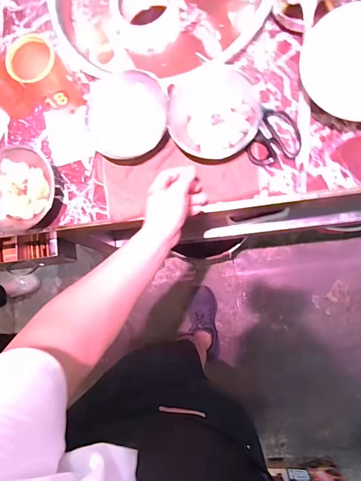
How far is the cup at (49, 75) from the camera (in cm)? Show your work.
Edge pixels: (18, 37), (65, 107)
Physical span ≈ 14.6 cm
Span in pixels = √((65 − 18)² + (107 − 37)²) = 84 px
Focal length ≈ 350 px
Distance from the camera = focal length × physical span ÷ span in pixels = 350 × 14.6 ÷ 84 = 60.8 cm
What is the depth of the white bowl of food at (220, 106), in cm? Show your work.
Edge pixels: (214, 64), (214, 161)
Physical span ≈ 16.4 cm
Span in pixels = 161 − 64 = 97 px
Distance from the camera = focal length × physical span ÷ span in pixels = 350 × 16.4 ÷ 97 = 59.2 cm
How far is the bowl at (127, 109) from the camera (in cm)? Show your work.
Edge pixels: (128, 70), (128, 160)
Physical span ≈ 15.6 cm
Span in pixels = 160 − 70 = 90 px
Distance from the camera = focal length × physical span ÷ span in pixels = 350 × 15.6 ÷ 90 = 60.7 cm
